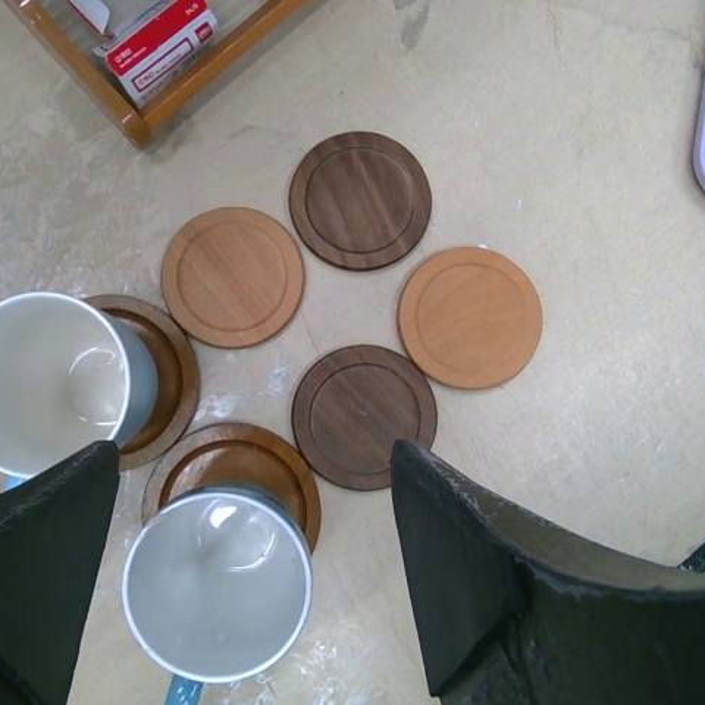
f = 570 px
The dark coaster at [360, 191] measures 9.0cm across.
Width-wise, the orange coaster at [234, 265] comes in at 8.9cm.
In the real scene, the orange coaster at [234, 265] and the red-and-white box at [152, 47] are separated by 13.5cm, point to point.
